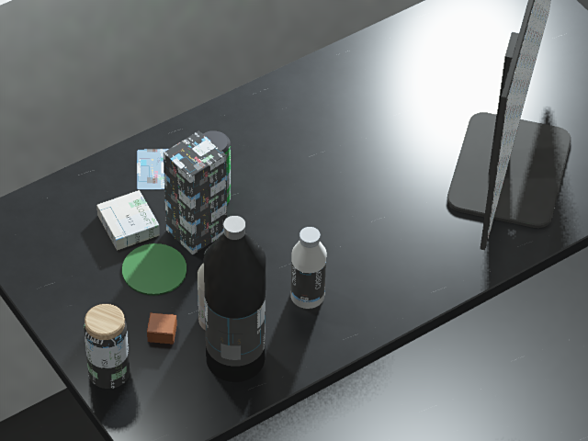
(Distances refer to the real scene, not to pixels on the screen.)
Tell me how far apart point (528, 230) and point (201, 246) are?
517 millimetres

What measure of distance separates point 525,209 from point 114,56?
0.78 meters

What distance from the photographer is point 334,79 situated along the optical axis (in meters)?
3.41

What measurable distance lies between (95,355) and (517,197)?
75.0 cm

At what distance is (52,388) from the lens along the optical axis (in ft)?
13.32

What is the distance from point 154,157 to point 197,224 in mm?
219

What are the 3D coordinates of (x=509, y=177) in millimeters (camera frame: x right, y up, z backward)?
(346, 69, -3260)

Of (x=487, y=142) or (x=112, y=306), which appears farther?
(x=487, y=142)

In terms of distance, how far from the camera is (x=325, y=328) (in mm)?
3070

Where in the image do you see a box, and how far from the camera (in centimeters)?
[195,191], 305.1 centimeters

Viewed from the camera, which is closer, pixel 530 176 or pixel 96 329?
pixel 96 329

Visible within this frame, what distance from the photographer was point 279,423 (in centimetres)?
404.2

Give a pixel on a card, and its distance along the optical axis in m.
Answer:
(150, 169), 3.270 m

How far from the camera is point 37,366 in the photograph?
3.98 metres

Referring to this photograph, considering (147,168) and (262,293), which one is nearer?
(262,293)

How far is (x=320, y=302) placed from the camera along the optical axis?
10.159ft

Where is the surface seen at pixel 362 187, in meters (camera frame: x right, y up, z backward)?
(0.110, 0.052, -3.254)

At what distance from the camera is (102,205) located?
318.6 cm

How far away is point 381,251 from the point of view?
3.17 metres
